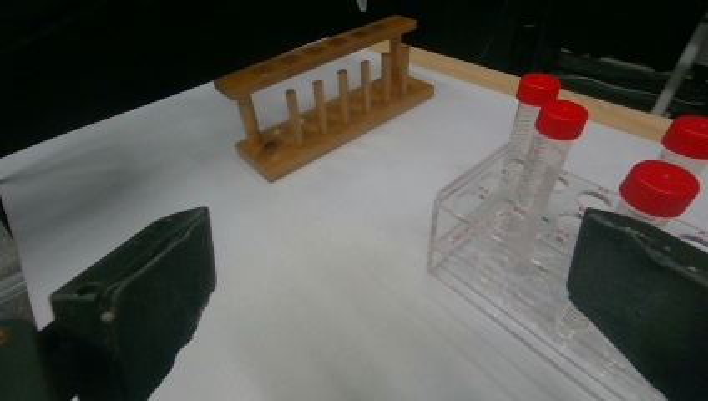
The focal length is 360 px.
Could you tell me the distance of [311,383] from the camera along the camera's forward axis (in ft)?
0.69

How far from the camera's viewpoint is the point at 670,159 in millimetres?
160

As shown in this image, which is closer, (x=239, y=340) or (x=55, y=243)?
(x=239, y=340)

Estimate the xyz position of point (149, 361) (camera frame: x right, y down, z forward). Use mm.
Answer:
(-35, 28, 63)

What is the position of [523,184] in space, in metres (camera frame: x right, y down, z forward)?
(0.095, -0.009, 0.201)

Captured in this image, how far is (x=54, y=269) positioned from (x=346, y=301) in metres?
0.23

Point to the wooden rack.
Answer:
(329, 94)

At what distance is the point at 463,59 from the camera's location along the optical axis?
1.50 meters

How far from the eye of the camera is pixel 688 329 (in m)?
0.06

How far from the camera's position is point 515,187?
21.7 cm

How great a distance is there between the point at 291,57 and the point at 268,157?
102 mm

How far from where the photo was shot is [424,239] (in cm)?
28.4

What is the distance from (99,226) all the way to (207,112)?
20.2 centimetres

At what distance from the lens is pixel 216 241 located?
297 mm

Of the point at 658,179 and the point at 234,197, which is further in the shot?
the point at 234,197

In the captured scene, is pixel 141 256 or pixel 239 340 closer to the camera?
pixel 141 256

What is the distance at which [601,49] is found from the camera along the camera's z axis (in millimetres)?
1845

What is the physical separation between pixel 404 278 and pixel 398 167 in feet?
0.42
